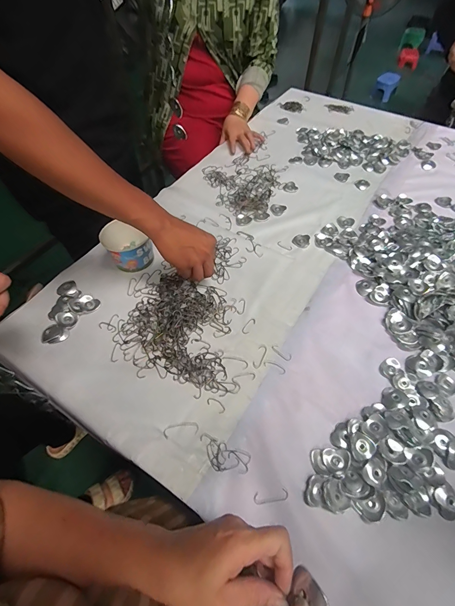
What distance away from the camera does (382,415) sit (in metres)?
0.448

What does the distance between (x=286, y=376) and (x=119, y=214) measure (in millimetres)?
355

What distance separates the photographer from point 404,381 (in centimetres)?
48.0

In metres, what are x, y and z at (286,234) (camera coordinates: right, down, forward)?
(0.132, -0.152, 0.681)

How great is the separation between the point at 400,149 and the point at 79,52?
0.810 metres

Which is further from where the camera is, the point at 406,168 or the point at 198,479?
the point at 406,168

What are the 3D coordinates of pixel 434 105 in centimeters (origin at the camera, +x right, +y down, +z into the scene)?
(68.2, -65.0, 101.1)

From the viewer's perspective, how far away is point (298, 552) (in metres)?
0.365

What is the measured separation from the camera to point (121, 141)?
1.909 feet

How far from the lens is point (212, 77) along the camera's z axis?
3.146 ft

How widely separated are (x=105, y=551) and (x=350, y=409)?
35.8cm

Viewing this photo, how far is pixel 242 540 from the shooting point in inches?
9.93

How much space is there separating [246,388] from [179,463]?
0.142 m

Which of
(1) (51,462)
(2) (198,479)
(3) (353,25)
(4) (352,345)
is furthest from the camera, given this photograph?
(3) (353,25)

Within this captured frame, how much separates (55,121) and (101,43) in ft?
0.721

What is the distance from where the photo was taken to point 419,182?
2.568 feet

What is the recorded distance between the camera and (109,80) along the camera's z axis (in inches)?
20.26

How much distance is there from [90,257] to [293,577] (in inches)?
24.00

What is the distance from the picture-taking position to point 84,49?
0.462 m

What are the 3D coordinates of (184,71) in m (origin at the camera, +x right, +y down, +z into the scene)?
(-0.129, -0.697, 0.924)

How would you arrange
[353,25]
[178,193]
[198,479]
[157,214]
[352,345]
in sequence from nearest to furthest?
1. [198,479]
2. [157,214]
3. [352,345]
4. [178,193]
5. [353,25]

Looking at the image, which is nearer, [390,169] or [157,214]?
[157,214]
